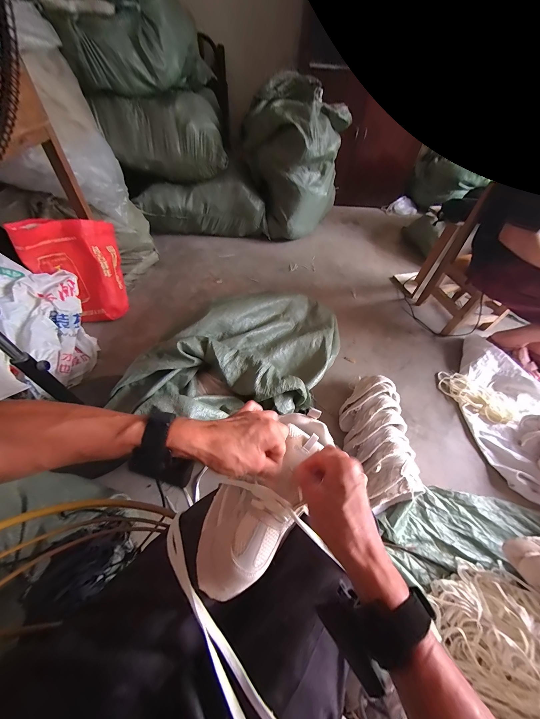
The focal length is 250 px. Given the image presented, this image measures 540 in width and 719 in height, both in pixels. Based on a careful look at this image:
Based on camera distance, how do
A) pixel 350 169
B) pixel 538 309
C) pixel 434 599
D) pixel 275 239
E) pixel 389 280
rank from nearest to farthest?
1. pixel 434 599
2. pixel 538 309
3. pixel 389 280
4. pixel 275 239
5. pixel 350 169

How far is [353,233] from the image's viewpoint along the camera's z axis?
195.3 cm

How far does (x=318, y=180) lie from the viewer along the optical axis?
4.759ft

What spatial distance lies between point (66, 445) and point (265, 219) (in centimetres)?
167.6

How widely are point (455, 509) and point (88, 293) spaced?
1541mm

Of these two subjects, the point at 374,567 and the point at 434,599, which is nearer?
the point at 374,567

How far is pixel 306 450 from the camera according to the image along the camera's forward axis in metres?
0.350

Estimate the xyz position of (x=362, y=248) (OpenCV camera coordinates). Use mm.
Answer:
(674, -810, 1816)

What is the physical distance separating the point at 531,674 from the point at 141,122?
216.0cm

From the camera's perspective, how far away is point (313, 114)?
1.214 m

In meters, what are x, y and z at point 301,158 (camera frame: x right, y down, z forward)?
(0.164, -1.048, 1.292)

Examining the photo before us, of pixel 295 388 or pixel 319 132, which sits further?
pixel 319 132

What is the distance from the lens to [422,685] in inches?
6.55

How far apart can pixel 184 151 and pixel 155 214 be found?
356mm

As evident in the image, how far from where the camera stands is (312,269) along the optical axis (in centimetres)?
151.0

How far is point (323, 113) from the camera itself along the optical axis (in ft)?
4.206

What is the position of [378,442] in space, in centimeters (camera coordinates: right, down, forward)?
(33.4, 25.6, 76.8)

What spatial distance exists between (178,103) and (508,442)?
77.47 inches

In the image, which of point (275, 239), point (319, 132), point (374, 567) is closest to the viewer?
point (374, 567)

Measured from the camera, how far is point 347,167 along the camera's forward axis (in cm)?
189.4

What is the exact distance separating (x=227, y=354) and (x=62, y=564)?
23.58 inches

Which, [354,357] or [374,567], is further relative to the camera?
[354,357]

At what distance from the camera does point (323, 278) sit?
1.456m
